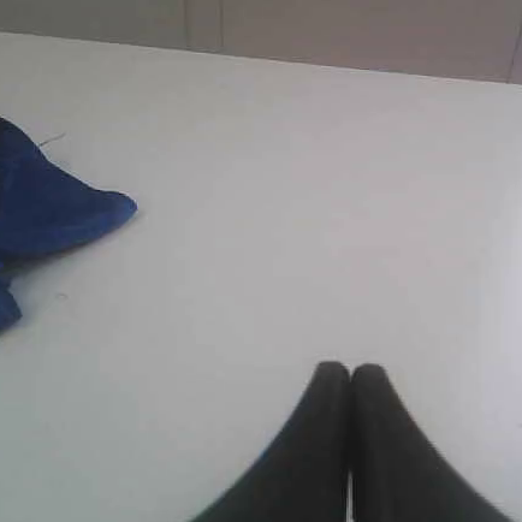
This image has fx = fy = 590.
1. From the tips of the fingers, how far forward along the approach axis is the blue towel at [28, 209]? Use inches.
11.1
2. Find the left/right offset of the blue towel at [28, 209] relative to the tips of the gripper. Use inches. Use signs: + is right.
-8.2
